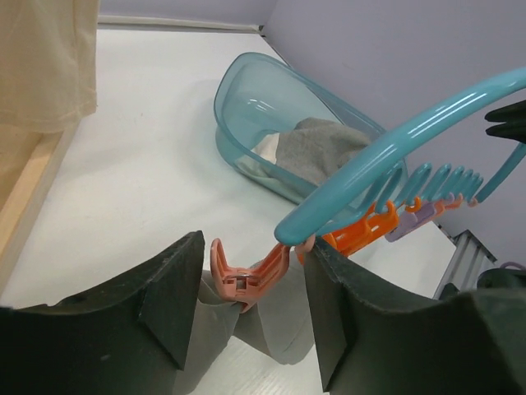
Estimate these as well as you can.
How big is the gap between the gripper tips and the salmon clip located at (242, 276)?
From the fingertips, the distance to the salmon clip located at (242, 276) comes to 1.8 cm.
